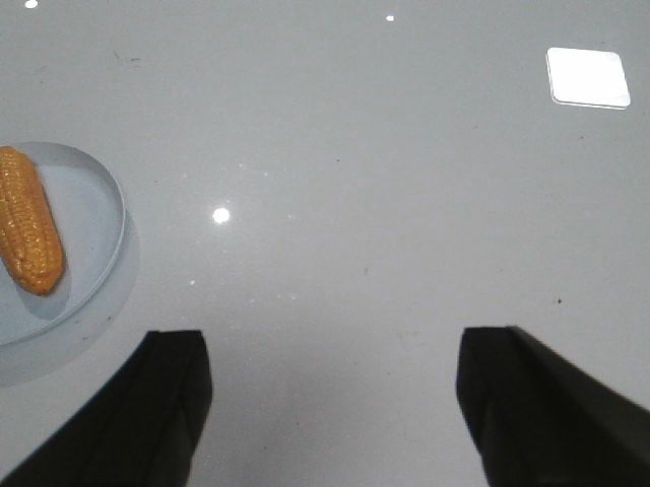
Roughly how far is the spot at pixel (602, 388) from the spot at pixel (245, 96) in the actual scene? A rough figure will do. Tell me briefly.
Somewhere around 45 cm.
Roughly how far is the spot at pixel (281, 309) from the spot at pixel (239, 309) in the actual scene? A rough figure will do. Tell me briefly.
Somewhere around 3 cm.
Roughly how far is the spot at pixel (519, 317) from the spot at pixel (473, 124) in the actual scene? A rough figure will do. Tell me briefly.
Somewhere around 19 cm.
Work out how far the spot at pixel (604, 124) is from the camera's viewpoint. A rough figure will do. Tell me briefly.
That's 48 cm.
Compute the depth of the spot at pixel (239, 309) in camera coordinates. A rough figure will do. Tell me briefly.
Approximately 38 cm.
